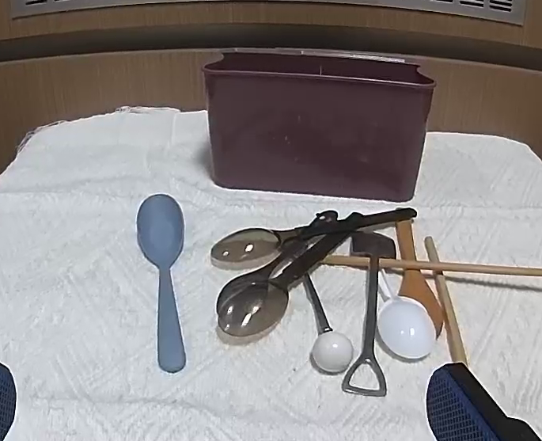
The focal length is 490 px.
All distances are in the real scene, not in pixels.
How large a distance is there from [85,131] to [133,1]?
0.156m

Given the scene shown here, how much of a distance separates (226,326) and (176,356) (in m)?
0.033

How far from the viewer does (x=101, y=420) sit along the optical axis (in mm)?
215

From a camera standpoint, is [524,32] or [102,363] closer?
[102,363]

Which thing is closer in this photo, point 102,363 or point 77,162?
point 102,363

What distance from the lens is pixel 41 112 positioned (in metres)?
0.541

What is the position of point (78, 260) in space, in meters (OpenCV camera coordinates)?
(-0.137, 0.029, 0.329)

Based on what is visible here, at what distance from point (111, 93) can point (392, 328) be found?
0.421m

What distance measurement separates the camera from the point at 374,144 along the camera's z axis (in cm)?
38.9

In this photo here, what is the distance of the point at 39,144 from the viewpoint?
0.502 m

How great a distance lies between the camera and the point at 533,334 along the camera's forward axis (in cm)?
27.4

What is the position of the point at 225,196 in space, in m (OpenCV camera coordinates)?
(-0.038, -0.020, 0.410)

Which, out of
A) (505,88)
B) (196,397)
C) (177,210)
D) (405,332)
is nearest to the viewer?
(196,397)

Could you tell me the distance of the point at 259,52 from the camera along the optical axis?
43.5 centimetres

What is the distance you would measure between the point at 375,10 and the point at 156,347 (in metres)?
0.408

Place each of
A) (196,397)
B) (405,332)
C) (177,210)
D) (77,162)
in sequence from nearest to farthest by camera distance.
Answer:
(196,397) → (405,332) → (177,210) → (77,162)

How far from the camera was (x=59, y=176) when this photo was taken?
0.436m

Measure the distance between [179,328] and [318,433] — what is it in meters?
0.103

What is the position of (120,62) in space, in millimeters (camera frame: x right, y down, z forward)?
(-167, -180, 513)

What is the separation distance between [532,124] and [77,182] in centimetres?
52.5

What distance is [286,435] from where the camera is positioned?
21.5cm

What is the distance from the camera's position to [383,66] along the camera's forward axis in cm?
42.2

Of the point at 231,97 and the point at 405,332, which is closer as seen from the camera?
the point at 405,332
